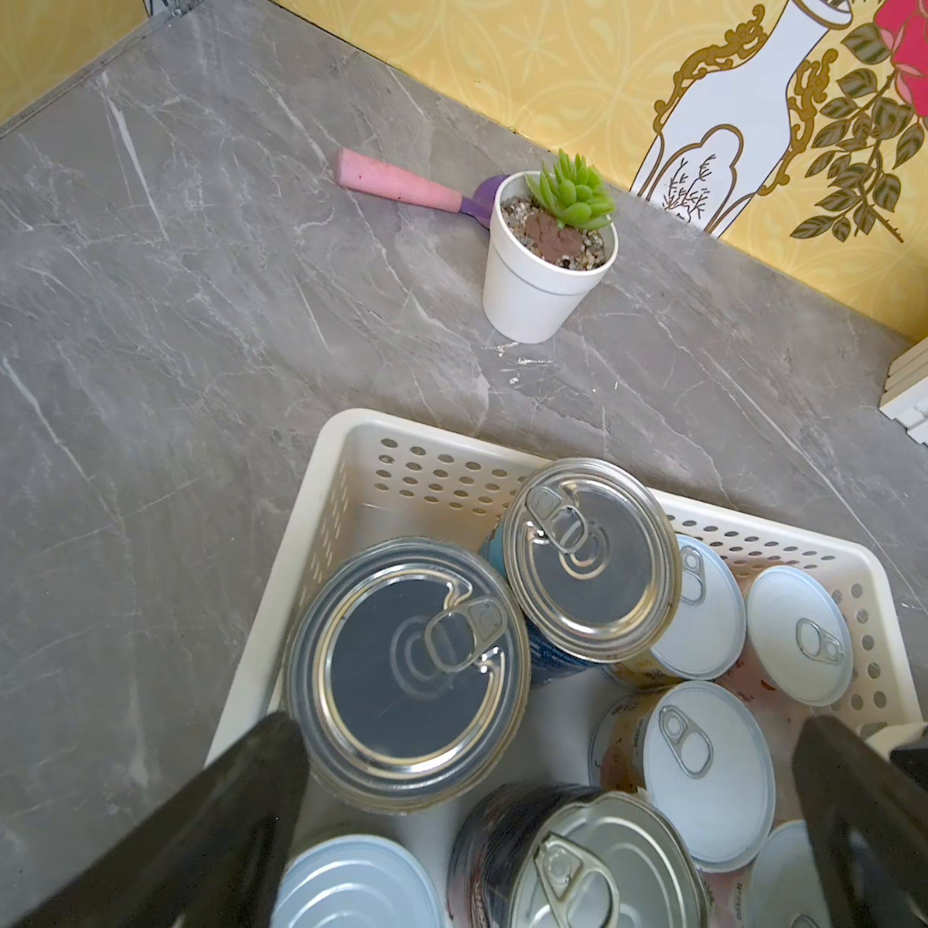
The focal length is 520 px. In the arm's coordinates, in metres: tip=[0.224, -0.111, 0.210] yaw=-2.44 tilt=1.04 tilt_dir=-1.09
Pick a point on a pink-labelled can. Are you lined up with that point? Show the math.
Pink-labelled can: pixel (679, 748)
Spot straight below the gripper: (441, 756)
Error right in the picture ≈ 0.124 m
Error up in the picture ≈ 0.005 m
Picture right, in the arm's axes = (cos(yaw), sin(yaw)) = (cos(-2.44), sin(-2.44)) = (-0.764, -0.645)
Picture up, in the arm's axes = (-sin(yaw), cos(yaw)) = (0.645, -0.764)
Move = error right × picture right + error up × picture up = 0.124 × (-0.764, -0.645) + 0.005 × (0.645, -0.764) = (-0.092, -0.084) m
New position = tip + move = (0.224, -0.111) + (-0.092, -0.084) = (0.132, -0.195) m
Length of the move = √((-0.092)² + (-0.084)²) = 0.125 m
Lined up (within 0.02 m)? 0.125 ≥ 0.02, so no
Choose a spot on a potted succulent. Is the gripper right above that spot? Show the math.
Potted succulent: pixel (555, 243)
Spot straight below the gripper: (441, 756)
Error right in the picture ≈ 0.056 m
Error up in the picture ≈ 0.293 m
Picture right, in the arm's axes = (cos(yaw), sin(yaw)) = (cos(-2.44), sin(-2.44)) = (-0.764, -0.645)
Picture up, in the arm's axes = (-sin(yaw), cos(yaw)) = (0.645, -0.764)
Move = error right × picture right + error up × picture up = 0.056 × (-0.764, -0.645) + 0.293 × (0.645, -0.764) = (0.146, -0.260) m
New position = tip + move = (0.224, -0.111) + (0.146, -0.260) = (0.370, -0.371) m
Length of the move = √(0.146² + (-0.260)²) = 0.298 m
Lined up (within 0.02 m)? 0.298 ≥ 0.02, so no
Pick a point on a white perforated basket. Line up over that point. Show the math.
White perforated basket: pixel (395, 475)
Spot straight below the gripper: (441, 756)
Error right in the picture ≈ -0.024 m
Error up in the picture ≈ 0.129 m
Picture right, in the arm's axes = (cos(yaw), sin(yaw)) = (cos(-2.44), sin(-2.44)) = (-0.764, -0.645)
Picture up, in the arm's axes = (-sin(yaw), cos(yaw)) = (0.645, -0.764)
Move = error right × picture right + error up × picture up = -0.024 × (-0.764, -0.645) + 0.129 × (0.645, -0.764) = (0.102, -0.083) m
New position = tip + move = (0.224, -0.111) + (0.102, -0.083) = (0.326, -0.194) m
Length of the move = √(0.102² + (-0.083)²) = 0.132 m
Lined up to begin with (within 0.02 m)? 0.132 ≥ 0.02, so no
